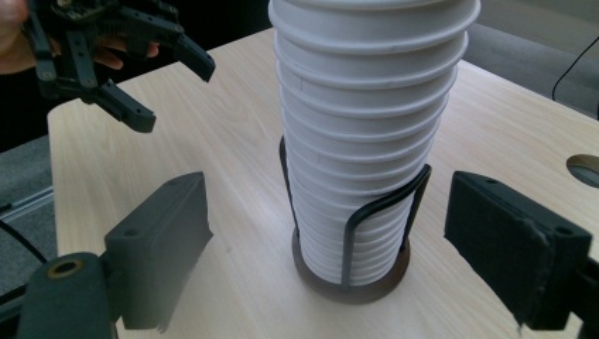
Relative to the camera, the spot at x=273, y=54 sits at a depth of 0.543 m.
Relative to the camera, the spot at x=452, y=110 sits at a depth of 0.406 m.
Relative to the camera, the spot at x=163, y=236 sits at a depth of 0.067 m.
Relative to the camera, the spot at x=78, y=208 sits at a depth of 0.357 m.
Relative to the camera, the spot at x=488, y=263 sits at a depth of 0.080 m.
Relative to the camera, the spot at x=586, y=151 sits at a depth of 0.342 m.
